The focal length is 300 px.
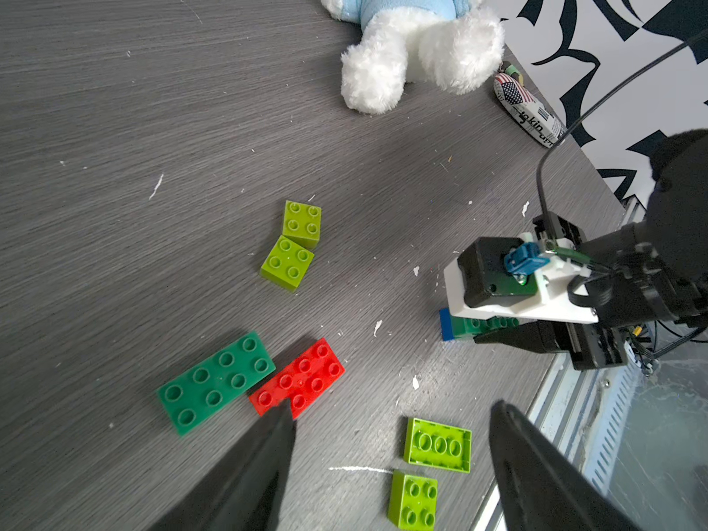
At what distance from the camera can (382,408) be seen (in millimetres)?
261

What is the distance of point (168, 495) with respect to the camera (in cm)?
20.1

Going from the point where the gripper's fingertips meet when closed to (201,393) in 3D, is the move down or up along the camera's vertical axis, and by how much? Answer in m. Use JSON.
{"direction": "down", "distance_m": 0.029}

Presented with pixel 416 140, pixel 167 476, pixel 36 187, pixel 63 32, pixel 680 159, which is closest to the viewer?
pixel 680 159

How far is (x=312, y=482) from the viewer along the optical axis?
0.749 ft

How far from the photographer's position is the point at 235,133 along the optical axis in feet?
0.954

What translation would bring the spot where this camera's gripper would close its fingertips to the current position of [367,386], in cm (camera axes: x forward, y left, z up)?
(16.6, -0.3, -5.1)

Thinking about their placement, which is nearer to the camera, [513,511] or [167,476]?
[513,511]

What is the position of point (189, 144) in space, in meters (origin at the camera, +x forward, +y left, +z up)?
(0.272, 0.141, 0.099)

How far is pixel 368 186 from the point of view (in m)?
0.328

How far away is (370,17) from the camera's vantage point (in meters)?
0.353

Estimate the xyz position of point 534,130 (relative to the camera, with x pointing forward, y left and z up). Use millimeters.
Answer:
(477, -315, 219)

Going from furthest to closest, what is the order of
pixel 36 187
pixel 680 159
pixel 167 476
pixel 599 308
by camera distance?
1. pixel 36 187
2. pixel 167 476
3. pixel 599 308
4. pixel 680 159

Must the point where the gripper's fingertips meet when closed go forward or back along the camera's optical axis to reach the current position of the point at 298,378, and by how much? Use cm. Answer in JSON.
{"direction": "forward", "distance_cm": 13.3}

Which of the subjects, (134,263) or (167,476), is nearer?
(167,476)

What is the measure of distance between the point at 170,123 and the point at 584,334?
13.98 inches

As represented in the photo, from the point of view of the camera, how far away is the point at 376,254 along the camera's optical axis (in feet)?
1.000

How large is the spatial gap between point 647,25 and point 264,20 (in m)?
0.628

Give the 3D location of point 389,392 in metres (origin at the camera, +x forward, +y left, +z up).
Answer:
(0.267, -0.034, -0.106)

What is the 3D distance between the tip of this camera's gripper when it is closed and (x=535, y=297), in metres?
0.107

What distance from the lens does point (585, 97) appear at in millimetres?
556

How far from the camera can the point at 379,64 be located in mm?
294

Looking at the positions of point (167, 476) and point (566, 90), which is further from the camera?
point (566, 90)

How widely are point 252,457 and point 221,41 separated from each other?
0.371 metres

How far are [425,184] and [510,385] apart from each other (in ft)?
0.785

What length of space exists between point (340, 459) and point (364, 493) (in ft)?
0.102

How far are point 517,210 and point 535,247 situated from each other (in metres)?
0.319
